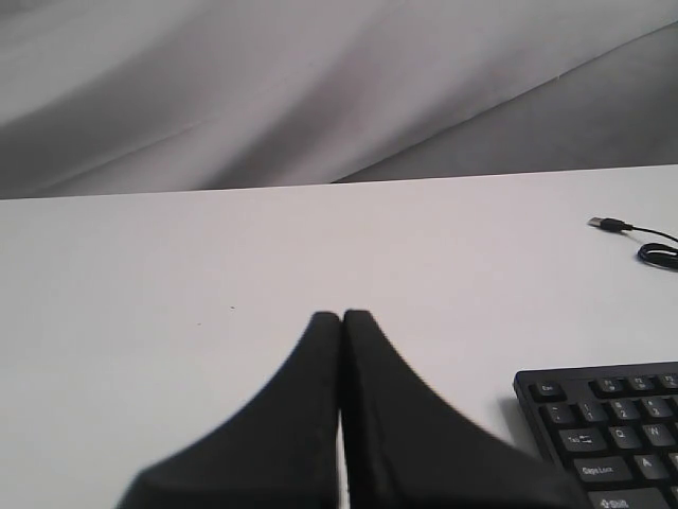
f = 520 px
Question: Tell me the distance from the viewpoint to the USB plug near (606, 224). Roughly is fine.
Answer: roughly 52 cm

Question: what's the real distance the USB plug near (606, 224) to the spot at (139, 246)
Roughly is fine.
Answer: roughly 47 cm

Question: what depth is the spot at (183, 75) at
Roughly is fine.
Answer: roughly 75 cm

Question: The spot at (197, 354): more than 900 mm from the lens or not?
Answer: nope

